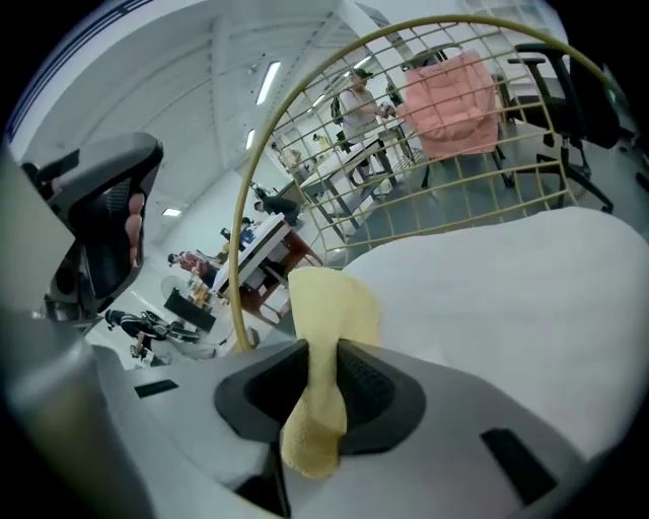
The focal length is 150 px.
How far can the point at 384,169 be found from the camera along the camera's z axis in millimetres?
1243

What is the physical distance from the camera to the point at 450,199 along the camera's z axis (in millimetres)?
790

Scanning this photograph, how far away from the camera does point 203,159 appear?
2.686 m

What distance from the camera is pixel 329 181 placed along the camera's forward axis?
37.07 inches

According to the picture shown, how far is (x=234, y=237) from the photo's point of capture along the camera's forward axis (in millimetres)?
208

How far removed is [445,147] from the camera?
2.161 ft

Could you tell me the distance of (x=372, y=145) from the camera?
103.6 centimetres
